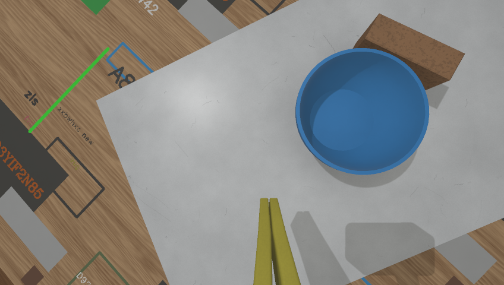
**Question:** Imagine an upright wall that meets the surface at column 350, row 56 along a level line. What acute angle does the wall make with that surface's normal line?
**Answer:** 85°

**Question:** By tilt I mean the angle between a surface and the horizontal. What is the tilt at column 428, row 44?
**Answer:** 0°

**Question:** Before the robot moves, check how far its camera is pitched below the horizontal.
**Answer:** 84°

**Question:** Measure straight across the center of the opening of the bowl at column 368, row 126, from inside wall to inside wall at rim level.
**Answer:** 8.8 cm

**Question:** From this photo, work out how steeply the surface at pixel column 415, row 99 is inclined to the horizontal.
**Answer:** 85°

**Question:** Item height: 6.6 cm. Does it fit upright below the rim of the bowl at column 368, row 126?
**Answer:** Nope

